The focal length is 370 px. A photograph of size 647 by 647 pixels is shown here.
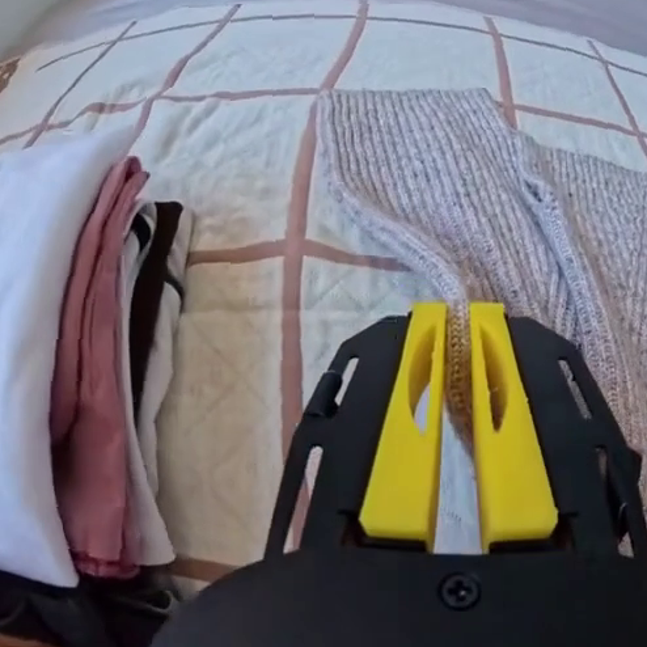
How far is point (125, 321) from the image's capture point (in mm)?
194

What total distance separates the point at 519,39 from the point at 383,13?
211 millimetres

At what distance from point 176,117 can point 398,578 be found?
425mm

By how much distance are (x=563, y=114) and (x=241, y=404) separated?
44.1 centimetres

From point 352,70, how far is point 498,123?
180mm

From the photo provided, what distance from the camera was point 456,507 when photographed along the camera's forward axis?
18.9 cm

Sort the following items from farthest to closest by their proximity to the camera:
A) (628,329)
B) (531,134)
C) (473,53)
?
(473,53) > (531,134) > (628,329)

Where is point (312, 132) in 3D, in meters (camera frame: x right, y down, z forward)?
(-0.019, -0.172, 0.316)

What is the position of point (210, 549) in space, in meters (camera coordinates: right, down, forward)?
(-0.077, 0.132, 0.199)

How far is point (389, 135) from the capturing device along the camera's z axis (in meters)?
0.293

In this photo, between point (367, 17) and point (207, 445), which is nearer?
point (207, 445)

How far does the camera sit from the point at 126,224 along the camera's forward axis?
0.664ft

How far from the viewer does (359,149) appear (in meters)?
0.292

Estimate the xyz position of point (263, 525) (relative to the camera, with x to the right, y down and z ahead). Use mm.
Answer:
(-41, 116, 201)

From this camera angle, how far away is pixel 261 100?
34.5 centimetres

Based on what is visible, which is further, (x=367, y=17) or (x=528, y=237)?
(x=367, y=17)

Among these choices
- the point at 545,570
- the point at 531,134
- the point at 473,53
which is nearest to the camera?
the point at 545,570

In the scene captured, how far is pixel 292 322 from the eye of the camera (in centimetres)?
24.4

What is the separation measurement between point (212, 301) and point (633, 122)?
1.757ft

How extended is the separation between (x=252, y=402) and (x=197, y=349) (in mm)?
54

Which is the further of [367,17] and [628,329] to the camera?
[367,17]

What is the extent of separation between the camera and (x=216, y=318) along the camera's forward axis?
0.830 ft

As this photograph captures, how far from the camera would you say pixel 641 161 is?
285 mm
